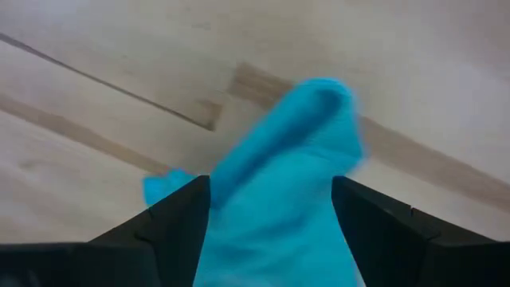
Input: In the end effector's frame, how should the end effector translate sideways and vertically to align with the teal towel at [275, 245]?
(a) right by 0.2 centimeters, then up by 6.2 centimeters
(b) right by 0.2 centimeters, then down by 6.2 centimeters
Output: b
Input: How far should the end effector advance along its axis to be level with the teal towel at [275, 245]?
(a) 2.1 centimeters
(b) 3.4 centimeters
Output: b
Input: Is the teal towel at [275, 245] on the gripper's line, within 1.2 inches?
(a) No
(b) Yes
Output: a
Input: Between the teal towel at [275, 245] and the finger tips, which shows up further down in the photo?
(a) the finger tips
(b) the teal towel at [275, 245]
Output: b
